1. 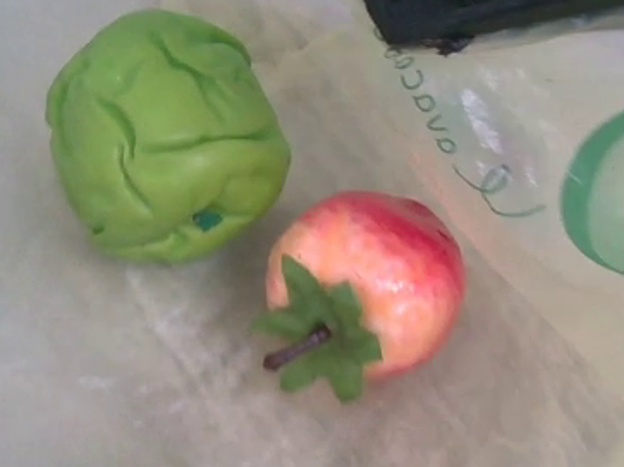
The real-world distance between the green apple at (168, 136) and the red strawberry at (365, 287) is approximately 65 millimetres.
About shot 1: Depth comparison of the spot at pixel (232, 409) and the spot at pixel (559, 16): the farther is the spot at pixel (232, 409).
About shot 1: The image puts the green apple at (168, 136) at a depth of 182 millimetres.
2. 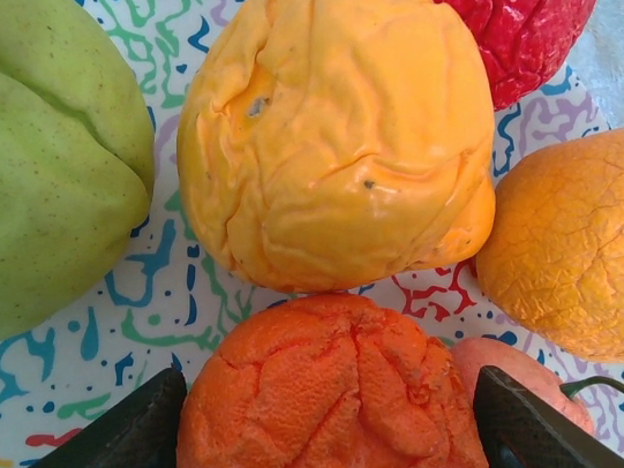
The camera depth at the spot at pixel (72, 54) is 73 millimetres.
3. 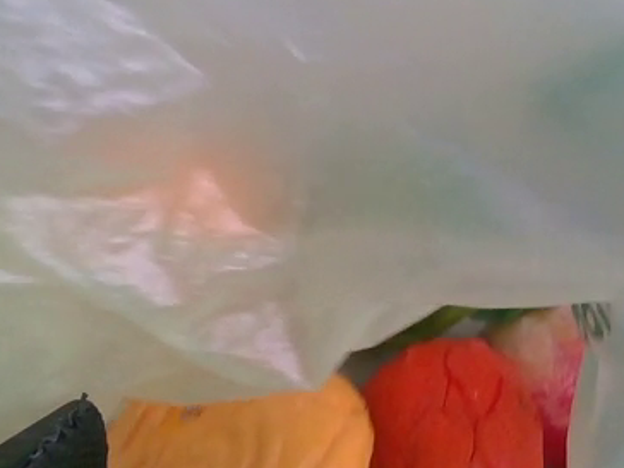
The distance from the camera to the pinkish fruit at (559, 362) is 218 millimetres.
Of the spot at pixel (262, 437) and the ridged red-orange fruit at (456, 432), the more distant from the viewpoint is the ridged red-orange fruit at (456, 432).
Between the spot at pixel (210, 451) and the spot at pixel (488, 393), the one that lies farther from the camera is the spot at pixel (488, 393).
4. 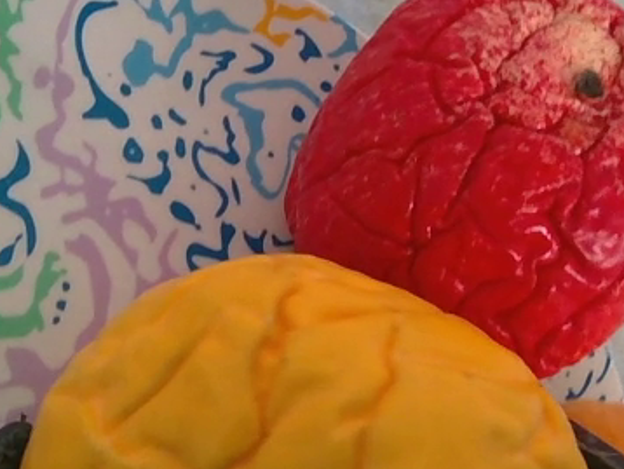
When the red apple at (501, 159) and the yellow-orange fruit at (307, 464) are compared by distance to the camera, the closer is the yellow-orange fruit.
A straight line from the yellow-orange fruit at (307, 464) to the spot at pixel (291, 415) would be 5 millimetres long.
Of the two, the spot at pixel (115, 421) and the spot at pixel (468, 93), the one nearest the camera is the spot at pixel (115, 421).
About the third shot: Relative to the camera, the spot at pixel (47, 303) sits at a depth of 205 millimetres.
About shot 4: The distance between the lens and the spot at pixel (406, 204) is 93 millimetres.
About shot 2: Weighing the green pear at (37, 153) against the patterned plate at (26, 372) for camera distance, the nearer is the green pear.
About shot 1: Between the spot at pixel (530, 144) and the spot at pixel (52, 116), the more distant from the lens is the spot at pixel (52, 116).
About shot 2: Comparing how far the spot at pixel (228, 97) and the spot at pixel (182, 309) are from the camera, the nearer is the spot at pixel (228, 97).
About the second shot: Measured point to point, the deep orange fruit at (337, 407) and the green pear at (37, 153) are 60 millimetres apart.
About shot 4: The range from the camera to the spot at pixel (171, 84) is 125 millimetres.
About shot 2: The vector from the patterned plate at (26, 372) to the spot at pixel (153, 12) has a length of 100 millimetres.
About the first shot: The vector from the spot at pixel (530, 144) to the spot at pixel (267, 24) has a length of 199 millimetres.
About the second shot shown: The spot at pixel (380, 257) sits 77 millimetres from the camera.
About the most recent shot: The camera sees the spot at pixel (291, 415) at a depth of 64 millimetres.
